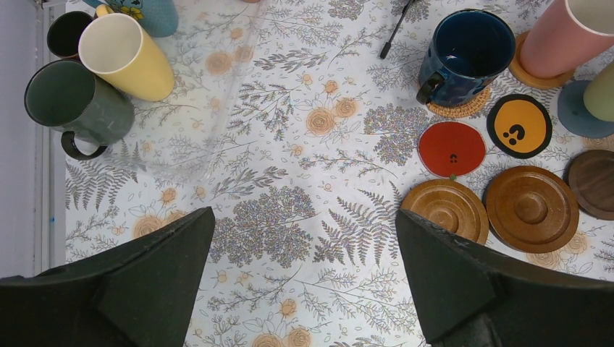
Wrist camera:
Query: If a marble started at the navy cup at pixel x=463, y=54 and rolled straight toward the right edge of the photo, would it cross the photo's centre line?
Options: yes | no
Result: no
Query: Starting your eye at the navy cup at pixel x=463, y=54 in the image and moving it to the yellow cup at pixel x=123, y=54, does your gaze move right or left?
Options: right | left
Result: left
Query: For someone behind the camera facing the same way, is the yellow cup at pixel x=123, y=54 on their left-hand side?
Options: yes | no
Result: yes
